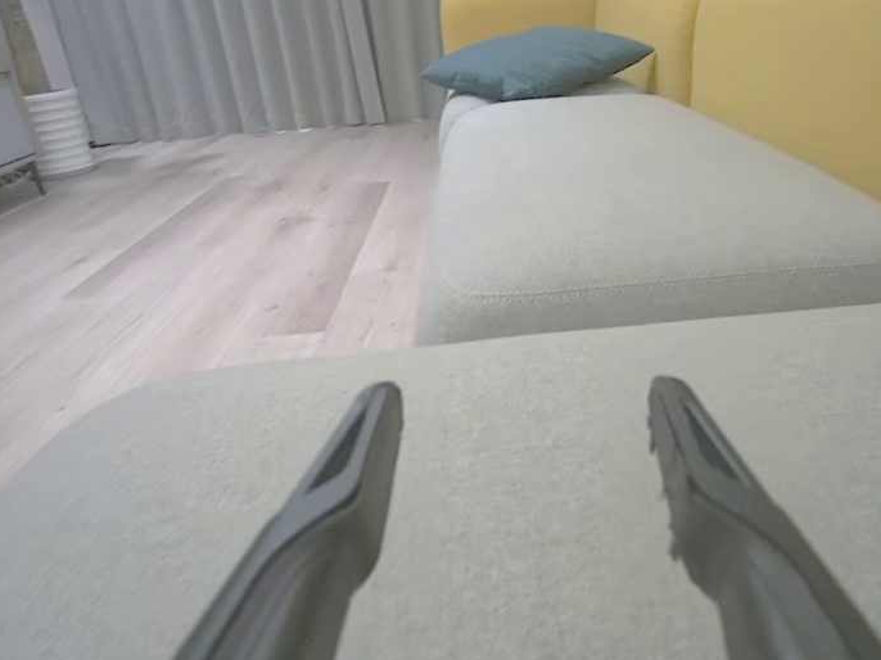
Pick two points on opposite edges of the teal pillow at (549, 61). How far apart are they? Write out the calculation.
Actual size ≈ 64.1 cm
Edges: (423, 75), (651, 50)
Apparent size = √((651 − 423)² + (75 − 50)²) = 229 px
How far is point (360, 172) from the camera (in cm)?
250.6
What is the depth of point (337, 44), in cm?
335.6
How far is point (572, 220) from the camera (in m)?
0.682
